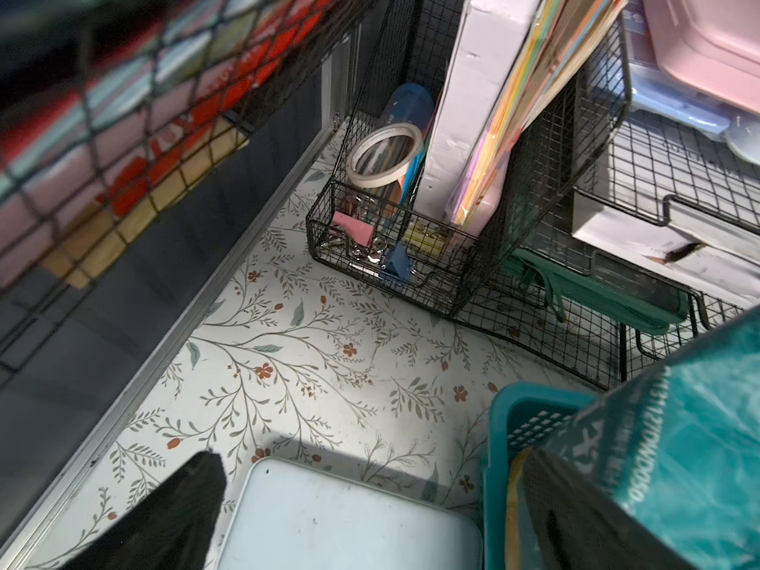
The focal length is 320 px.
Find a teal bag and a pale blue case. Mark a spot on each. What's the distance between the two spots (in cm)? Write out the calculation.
Teal bag: pixel (728, 419), depth ~ 10.9 cm
Pale blue case: pixel (349, 517), depth ~ 26.5 cm
Offset across the image ~ 19.7 cm
Depth offset = 26.5 - 10.9 = 15.6 cm
Straight-line distance = sqrt(offset across the image**2 + depth offset**2) = sqrt(19.7**2 + 15.6**2) = 25.1 cm
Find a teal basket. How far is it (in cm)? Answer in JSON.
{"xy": [502, 410], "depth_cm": 24.1}
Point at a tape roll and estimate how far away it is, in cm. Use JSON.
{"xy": [386, 156], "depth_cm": 37.7}
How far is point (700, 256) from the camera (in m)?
0.243
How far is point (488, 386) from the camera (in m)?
0.357
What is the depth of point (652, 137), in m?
0.273
